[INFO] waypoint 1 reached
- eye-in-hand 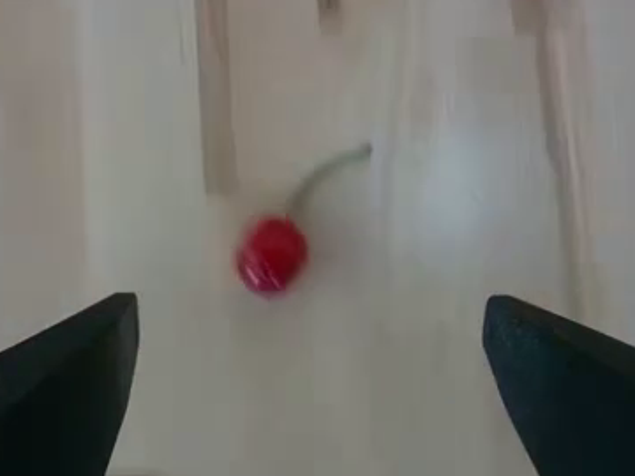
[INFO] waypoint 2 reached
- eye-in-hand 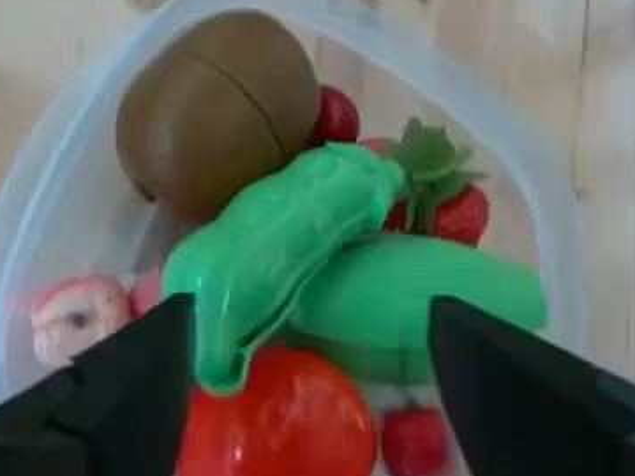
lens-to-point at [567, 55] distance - 300 mm
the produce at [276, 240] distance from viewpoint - 130 mm
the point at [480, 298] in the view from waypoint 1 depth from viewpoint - 191 mm
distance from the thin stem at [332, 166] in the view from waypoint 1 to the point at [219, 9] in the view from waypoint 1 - 68 mm
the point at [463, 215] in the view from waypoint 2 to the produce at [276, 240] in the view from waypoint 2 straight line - 79 mm
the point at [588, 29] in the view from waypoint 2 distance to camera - 314 mm
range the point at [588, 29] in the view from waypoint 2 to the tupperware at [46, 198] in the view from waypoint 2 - 288 mm
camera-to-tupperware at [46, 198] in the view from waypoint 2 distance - 165 mm
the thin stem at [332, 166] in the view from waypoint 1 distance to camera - 192 mm
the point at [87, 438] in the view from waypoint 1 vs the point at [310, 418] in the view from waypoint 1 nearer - The point at [87, 438] in the view from waypoint 1
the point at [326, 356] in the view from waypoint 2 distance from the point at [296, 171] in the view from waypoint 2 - 49 mm
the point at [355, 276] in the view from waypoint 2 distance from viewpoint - 150 mm
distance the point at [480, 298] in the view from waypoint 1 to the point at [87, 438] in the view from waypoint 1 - 139 mm
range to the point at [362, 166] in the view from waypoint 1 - 192 mm
